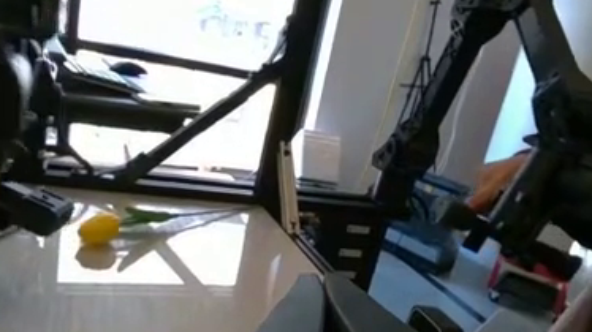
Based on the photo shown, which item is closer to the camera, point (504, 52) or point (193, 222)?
point (193, 222)

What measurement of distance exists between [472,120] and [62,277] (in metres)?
3.456

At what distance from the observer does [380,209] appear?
946 mm

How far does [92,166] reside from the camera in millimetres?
755

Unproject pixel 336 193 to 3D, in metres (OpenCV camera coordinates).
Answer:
(0.072, 0.052, 0.942)

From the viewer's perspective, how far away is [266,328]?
0.075m

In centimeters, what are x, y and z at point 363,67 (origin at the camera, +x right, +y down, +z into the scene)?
(44.5, -65.5, 352.9)

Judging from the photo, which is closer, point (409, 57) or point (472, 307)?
point (472, 307)

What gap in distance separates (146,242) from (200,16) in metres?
2.921

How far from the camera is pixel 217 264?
59.0 centimetres

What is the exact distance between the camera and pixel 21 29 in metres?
0.366

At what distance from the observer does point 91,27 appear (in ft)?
10.461

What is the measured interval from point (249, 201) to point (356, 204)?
0.675ft

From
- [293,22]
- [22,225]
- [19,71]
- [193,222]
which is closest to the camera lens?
[19,71]

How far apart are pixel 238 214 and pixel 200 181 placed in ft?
0.321

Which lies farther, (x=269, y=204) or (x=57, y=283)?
(x=269, y=204)

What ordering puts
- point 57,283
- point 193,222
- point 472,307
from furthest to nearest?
1. point 472,307
2. point 193,222
3. point 57,283

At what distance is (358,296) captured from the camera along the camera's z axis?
3.57 inches

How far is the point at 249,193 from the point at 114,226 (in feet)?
0.960

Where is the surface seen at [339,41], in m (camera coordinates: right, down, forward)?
(0.279, -0.804, 3.447)

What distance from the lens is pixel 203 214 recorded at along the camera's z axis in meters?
0.743

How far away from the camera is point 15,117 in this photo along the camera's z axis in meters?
0.340

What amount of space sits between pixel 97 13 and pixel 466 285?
292.7 cm
